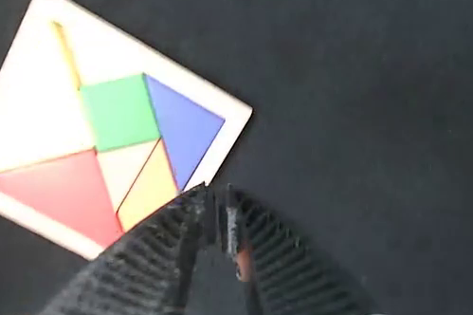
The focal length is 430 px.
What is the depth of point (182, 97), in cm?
23.4
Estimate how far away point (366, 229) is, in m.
0.255
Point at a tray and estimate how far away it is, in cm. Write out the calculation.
Location: (185, 84)
Edge pixels: (42, 235), (147, 45)
Size in the image = sqrt((147 - 42)^2 + (235 - 45)^2) = 217 px
Actual size: about 12.7 cm
Distance from the camera = focal length * actual size / size in the image = 430 * 12.7 / 217 = 25.2 cm
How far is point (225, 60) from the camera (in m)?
0.233
